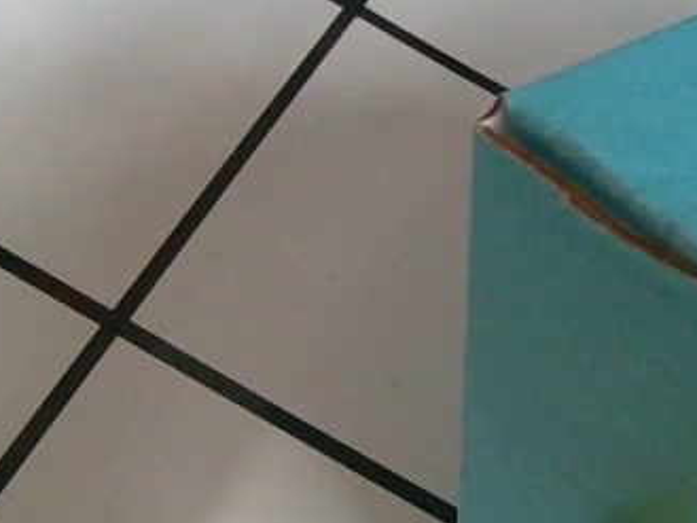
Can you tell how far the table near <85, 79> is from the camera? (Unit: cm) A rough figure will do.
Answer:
20
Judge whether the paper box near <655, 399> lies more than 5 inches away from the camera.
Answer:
No.
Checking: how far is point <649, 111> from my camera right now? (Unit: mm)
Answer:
66
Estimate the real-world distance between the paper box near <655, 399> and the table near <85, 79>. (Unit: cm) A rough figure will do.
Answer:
16
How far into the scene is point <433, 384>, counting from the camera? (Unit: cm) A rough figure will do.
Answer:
18
